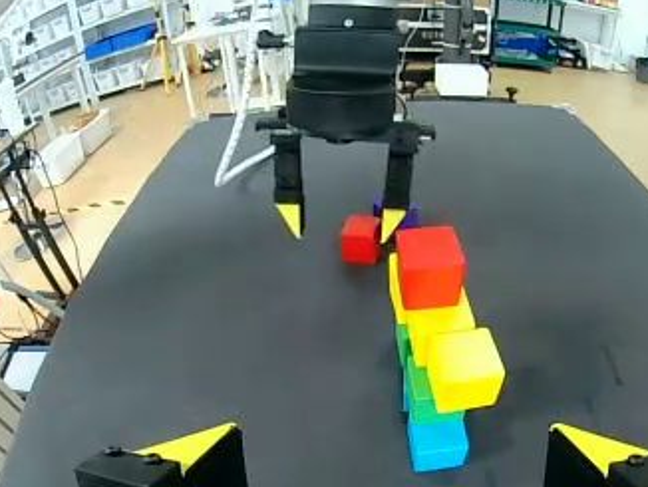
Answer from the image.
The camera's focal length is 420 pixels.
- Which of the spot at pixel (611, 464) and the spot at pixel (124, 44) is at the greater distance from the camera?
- the spot at pixel (124, 44)
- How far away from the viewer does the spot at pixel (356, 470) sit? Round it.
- 0.23 m
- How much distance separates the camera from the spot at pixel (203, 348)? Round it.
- 0.32 m
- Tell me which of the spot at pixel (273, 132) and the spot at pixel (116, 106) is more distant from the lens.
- the spot at pixel (116, 106)
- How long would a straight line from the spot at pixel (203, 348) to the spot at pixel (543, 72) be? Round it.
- 4.04 m
